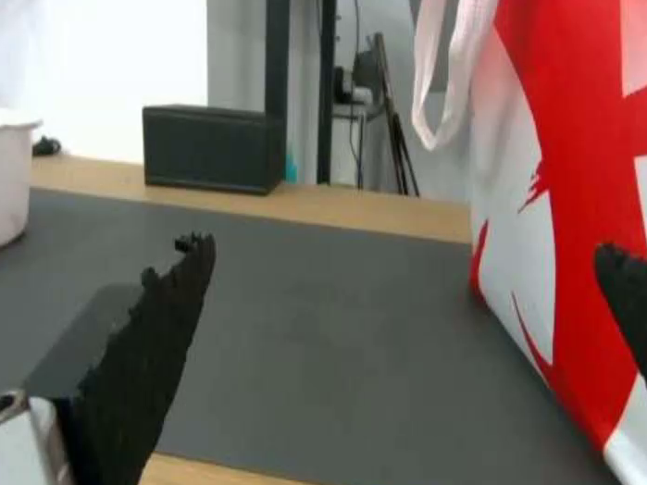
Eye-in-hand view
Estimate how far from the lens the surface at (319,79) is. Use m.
The surface at (319,79) sits 1.625 m from the camera.
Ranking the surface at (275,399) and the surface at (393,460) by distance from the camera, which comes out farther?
Comparing the surface at (393,460) and the surface at (275,399), the more distant object is the surface at (275,399).
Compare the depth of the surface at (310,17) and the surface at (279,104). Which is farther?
Of the surface at (310,17) and the surface at (279,104), the more remote from the camera is the surface at (310,17).
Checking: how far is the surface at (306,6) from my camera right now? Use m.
The estimated depth of the surface at (306,6) from the camera is 1.481 m.
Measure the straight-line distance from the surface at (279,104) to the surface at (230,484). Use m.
The 3D distance between the surface at (279,104) and the surface at (230,484) comes to 0.815 m.
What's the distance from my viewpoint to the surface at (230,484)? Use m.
The surface at (230,484) has a depth from the camera of 0.253 m.
